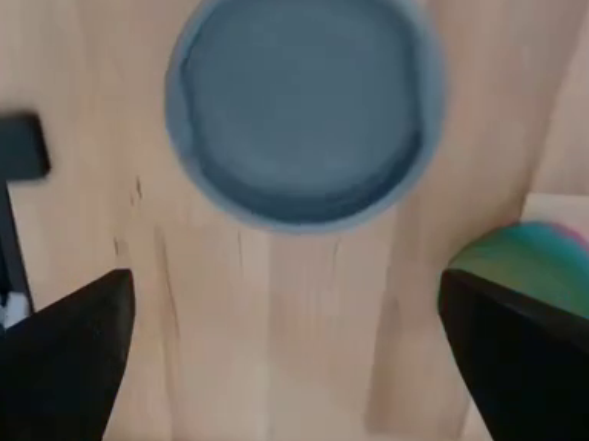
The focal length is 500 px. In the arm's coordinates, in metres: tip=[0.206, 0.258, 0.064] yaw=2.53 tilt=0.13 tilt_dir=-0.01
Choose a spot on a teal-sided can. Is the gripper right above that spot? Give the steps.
Teal-sided can: at (574, 293)
Spot straight below the gripper: (301, 163)
Offset right in the picture ~ 0.080 m
Offset up in the picture ~ -0.020 m
Picture right, in the arm's axes = (cos(yaw), sin(yaw)) = (cos(2.53), sin(2.53)) = (-0.819, 0.574)
Picture up, in the arm's axes = (-sin(yaw), cos(yaw)) = (-0.574, -0.819)
Move = offset right * picture right + offset up * picture up = 0.080 * (-0.819, 0.574) + (-0.020) * (-0.574, -0.819) = (-0.054, 0.062) m
New position = tip + move = (0.206, 0.258) + (-0.054, 0.062) = (0.152, 0.320) m
Distance to move = sqrt((-0.054)**2 + 0.062**2) = 0.082 m
Lined up (within 0.02 m)? 0.082 >= 0.02, so no
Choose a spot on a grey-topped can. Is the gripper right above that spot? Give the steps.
Grey-topped can: at (306, 92)
Spot straight below the gripper: (301, 163)
Offset right in the picture ~ 0.000 m
Offset up in the picture ~ 0.026 m
Picture right, in the arm's axes = (cos(yaw), sin(yaw)) = (cos(2.53), sin(2.53)) = (-0.819, 0.574)
Picture up, in the arm's axes = (-sin(yaw), cos(yaw)) = (-0.574, -0.819)
Move = offset right * picture right + offset up * picture up = 0.000 * (-0.819, 0.574) + 0.026 * (-0.574, -0.819) = (-0.015, -0.021) m
New position = tip + move = (0.206, 0.258) + (-0.015, -0.021) = (0.191, 0.237) m
Distance to move = sqrt((-0.015)**2 + (-0.021)**2) = 0.026 m
Lined up (within 0.02 m)? 0.026 >= 0.02, so no
